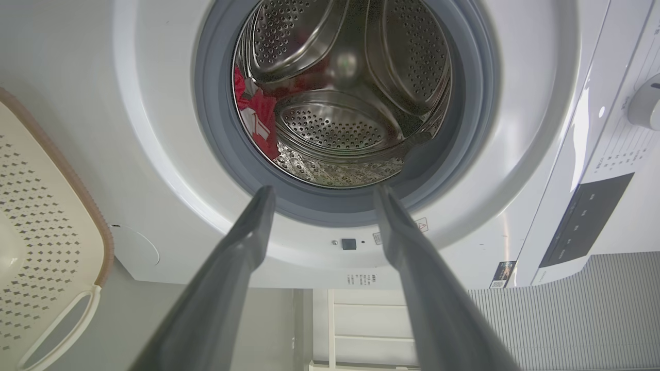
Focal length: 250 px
Which sits in front relative to the camera, point (x=155, y=258) or point (x=577, y=180)?
Answer:
point (x=577, y=180)
what depth is point (x=123, y=132) at
Answer:
12.7 inches
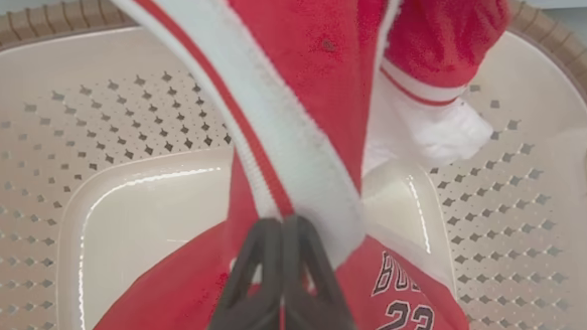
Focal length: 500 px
Which sits in front relative to the camera, point (x=567, y=190) or point (x=151, y=138)?
Answer:
point (x=567, y=190)
what depth is point (x=10, y=271) at
Answer:
10.3 inches
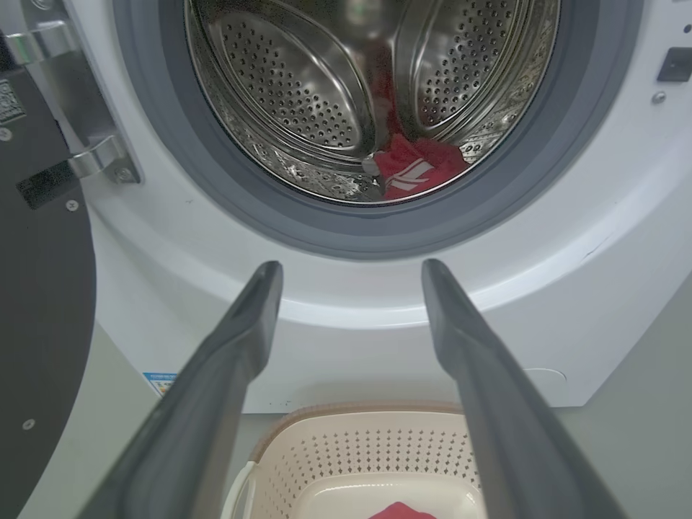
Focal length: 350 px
Which sits in front relative to the camera, point (x=409, y=208) or point (x=101, y=120)?
Answer:
point (x=101, y=120)
what depth is point (x=483, y=105) at
Answer:
23.9 inches
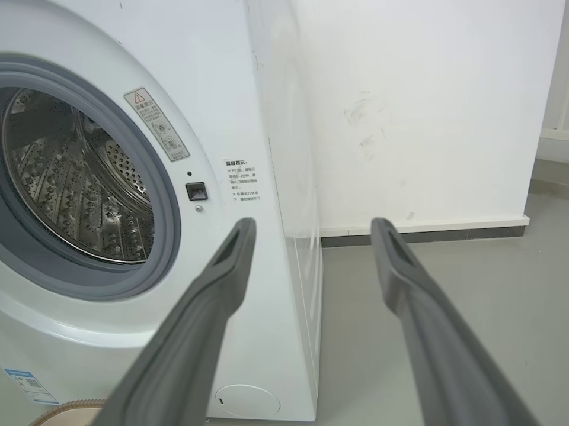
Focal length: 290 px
Which sits in front relative to the camera, point (x=181, y=200) or point (x=172, y=280)?
Answer:
point (x=181, y=200)
what depth is point (x=370, y=185) at
Answer:
36.8 inches
